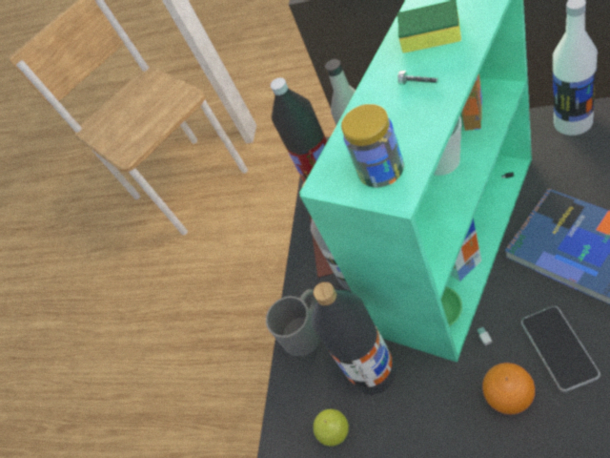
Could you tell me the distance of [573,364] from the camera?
3.385ft

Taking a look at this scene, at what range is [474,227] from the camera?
1100mm

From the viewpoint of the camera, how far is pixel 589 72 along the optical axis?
3.836 ft

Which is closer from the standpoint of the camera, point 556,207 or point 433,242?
point 433,242

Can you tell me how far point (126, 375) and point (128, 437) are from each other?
242 millimetres

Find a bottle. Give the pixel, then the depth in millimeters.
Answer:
(297, 127), 1243 millimeters

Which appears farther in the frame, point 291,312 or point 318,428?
point 291,312

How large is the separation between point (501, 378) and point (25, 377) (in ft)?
6.894

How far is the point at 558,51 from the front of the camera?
3.832ft

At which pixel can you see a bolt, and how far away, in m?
[405, 78], 0.885 m

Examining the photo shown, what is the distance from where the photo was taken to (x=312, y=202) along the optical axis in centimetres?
83.9

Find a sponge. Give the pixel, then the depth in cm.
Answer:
(429, 26), 89.7 cm

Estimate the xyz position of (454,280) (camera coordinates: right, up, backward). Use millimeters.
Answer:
(285, -98, -1187)

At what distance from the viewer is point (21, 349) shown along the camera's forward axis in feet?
8.447

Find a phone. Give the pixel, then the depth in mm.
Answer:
[559,349], 1052 mm

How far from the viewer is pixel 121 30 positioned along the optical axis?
245.3 cm

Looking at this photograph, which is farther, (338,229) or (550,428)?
(550,428)

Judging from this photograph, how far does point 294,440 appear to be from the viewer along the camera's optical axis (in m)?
1.120

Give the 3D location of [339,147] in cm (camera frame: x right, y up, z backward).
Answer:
(4.9, 11.4, -86.6)

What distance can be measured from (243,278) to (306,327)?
4.204 feet

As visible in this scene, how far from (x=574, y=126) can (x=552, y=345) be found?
1.584 feet
